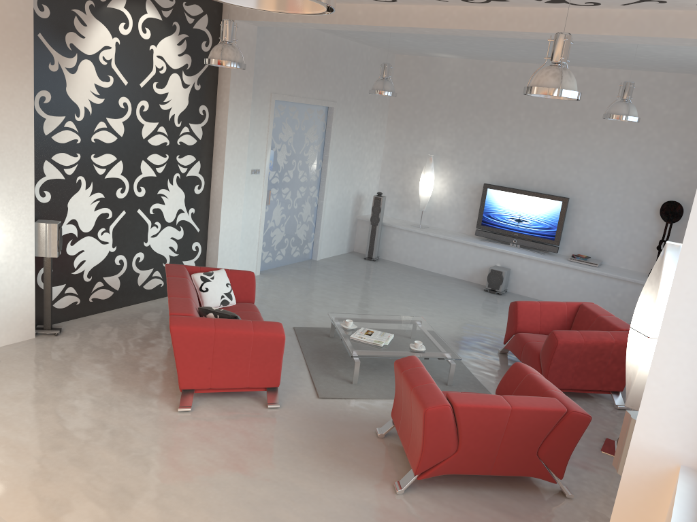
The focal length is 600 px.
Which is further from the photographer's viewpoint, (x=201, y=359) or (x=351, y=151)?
(x=351, y=151)

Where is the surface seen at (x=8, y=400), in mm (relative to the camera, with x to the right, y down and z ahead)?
(-2599, 1069, 4614)

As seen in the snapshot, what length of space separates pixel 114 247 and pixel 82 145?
1.16 m

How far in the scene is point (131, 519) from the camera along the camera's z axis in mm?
3518

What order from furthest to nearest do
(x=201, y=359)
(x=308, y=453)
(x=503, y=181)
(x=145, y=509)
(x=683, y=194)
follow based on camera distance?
(x=503, y=181)
(x=683, y=194)
(x=201, y=359)
(x=308, y=453)
(x=145, y=509)

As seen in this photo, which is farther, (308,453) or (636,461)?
(308,453)

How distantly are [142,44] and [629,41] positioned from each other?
4.66 metres

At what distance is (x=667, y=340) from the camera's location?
247 centimetres

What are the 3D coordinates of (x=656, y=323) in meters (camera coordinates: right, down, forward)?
(2.34, 0.48, 4.59)

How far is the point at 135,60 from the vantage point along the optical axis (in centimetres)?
622

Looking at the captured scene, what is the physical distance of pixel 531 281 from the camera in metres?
9.29

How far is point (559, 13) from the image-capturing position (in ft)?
16.7

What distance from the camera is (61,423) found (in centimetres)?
441

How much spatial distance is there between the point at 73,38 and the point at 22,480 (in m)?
3.94

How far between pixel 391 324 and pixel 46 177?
3701mm

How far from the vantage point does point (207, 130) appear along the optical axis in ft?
23.9

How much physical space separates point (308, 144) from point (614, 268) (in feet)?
16.3

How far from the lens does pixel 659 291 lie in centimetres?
456

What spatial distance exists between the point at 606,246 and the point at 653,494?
285 inches

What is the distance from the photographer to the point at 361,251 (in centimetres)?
1085

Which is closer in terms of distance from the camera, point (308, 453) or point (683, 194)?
point (308, 453)

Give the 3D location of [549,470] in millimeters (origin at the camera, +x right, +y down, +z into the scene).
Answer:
(1407, 1464, 4221)

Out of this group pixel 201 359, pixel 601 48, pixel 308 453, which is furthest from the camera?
pixel 601 48
